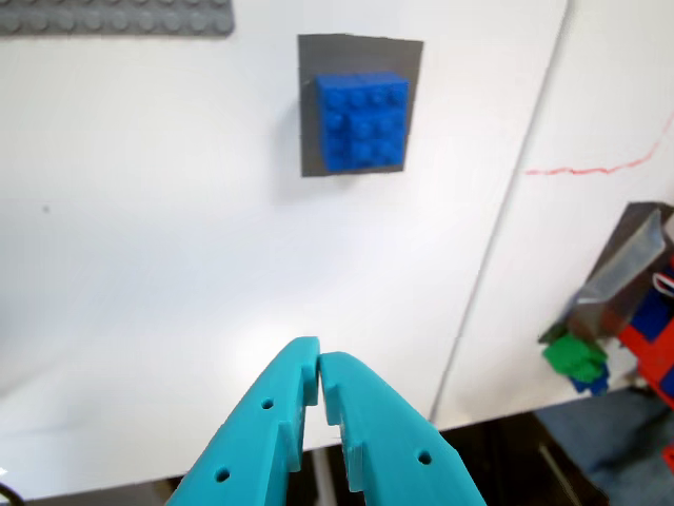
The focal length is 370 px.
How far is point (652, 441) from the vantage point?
385 mm

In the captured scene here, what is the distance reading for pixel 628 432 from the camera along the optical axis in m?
0.40
